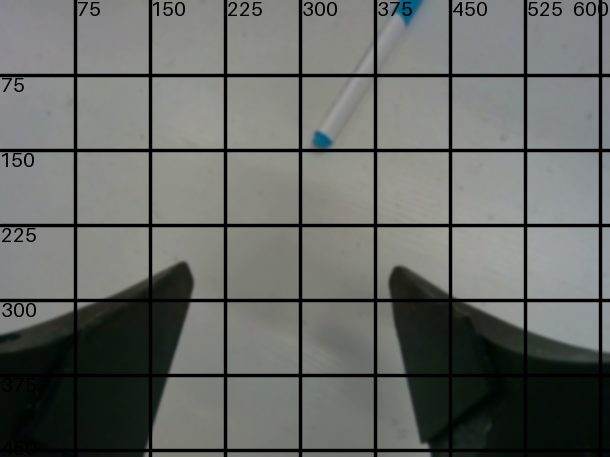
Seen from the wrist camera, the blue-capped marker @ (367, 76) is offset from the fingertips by 1.7 in to the right.
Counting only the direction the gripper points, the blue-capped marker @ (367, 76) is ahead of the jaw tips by 5.4 in.
